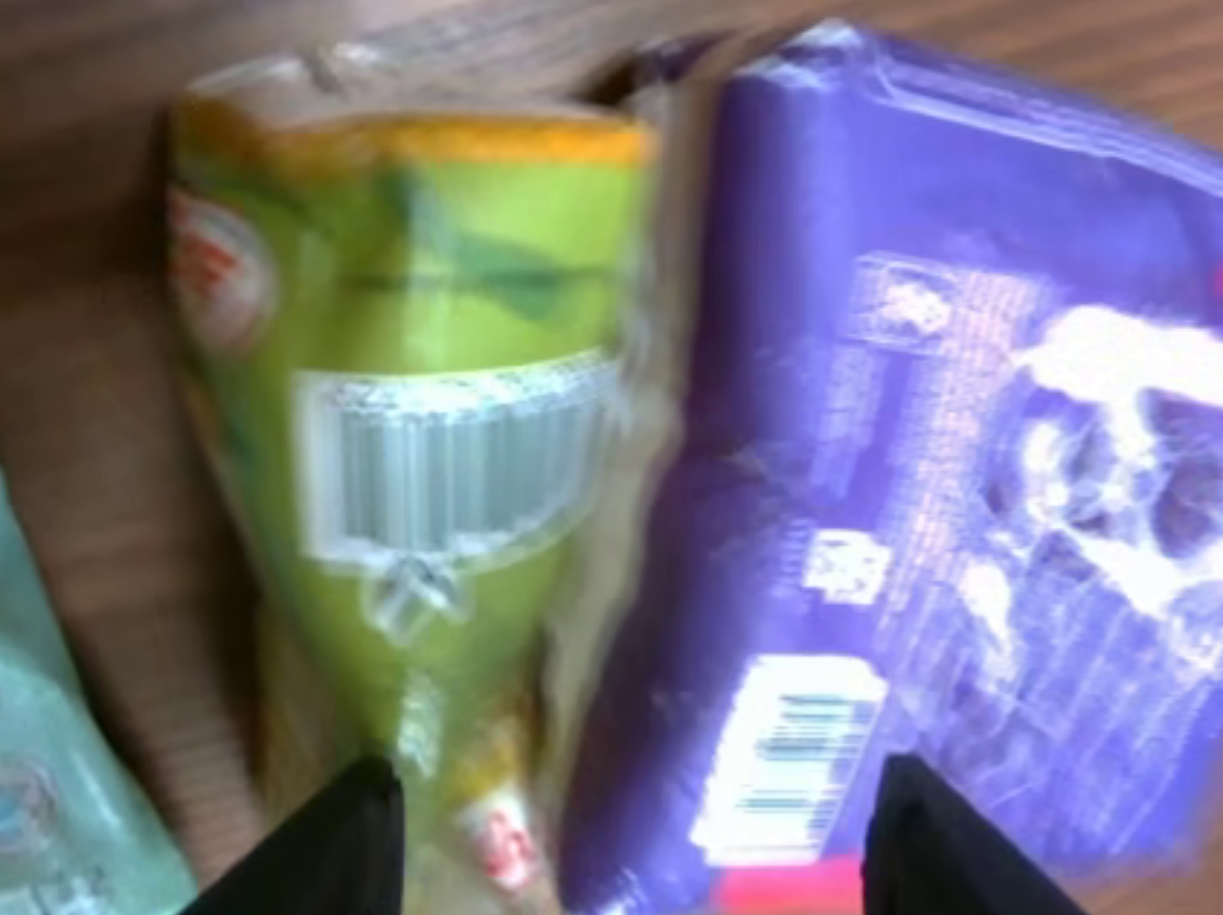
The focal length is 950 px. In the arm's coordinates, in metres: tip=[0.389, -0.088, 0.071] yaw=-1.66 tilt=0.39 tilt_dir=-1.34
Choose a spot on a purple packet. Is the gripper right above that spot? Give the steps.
Purple packet: at (1064, 350)
Spot straight below the gripper: (531, 667)
Offset right in the picture ≈ 0.069 m
Offset up in the picture ≈ 0.039 m
Picture right, in the arm's axes = (cos(yaw), sin(yaw)) = (cos(-1.66), sin(-1.66)) = (-0.089, -0.996)
Picture up, in the arm's axes = (-sin(yaw), cos(yaw)) = (0.996, -0.089)
Move = offset right * picture right + offset up * picture up = 0.069 * (-0.089, -0.996) + 0.039 * (0.996, -0.089) = (0.033, -0.072) m
New position = tip + move = (0.389, -0.088) + (0.033, -0.072) = (0.422, -0.160) m
Length of the move = sqrt(0.033^2 + (-0.072)^2) = 0.079 m
Lined up (within 0.02 m)? 0.079 >= 0.02, so no
